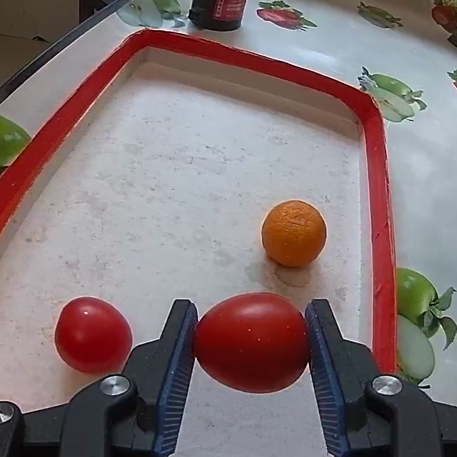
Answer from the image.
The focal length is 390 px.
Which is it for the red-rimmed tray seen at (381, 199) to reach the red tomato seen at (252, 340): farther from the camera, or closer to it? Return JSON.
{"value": "closer"}
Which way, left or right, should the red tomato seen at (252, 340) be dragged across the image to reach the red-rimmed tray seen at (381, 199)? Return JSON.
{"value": "right"}
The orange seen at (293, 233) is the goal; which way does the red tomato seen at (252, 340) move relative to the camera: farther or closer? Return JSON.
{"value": "farther"}
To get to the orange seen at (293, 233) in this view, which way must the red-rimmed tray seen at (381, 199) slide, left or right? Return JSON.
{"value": "left"}
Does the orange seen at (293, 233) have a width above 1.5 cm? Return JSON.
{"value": true}
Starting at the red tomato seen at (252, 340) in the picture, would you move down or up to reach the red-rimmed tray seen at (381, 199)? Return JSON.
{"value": "up"}
